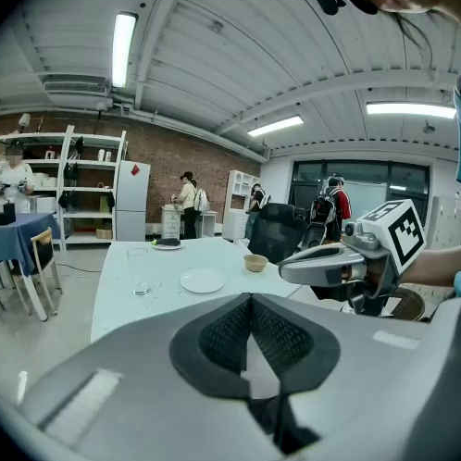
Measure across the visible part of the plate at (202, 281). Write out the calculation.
Real span ~ 15.2 cm
Opposite edges: (180, 280), (224, 280)
Span in pixels = 224 - 180 = 44 px
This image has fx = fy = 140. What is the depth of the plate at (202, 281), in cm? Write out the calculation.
Depth = focal length * real span / span in pixels = 140 * 15.2 / 44 = 48.4 cm
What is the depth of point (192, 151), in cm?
301.8
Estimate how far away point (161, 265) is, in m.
0.51
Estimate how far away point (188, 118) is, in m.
2.66
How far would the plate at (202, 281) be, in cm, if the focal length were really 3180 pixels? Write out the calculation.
Depth = focal length * real span / span in pixels = 3180 * 15.2 / 44 = 1098.5 cm
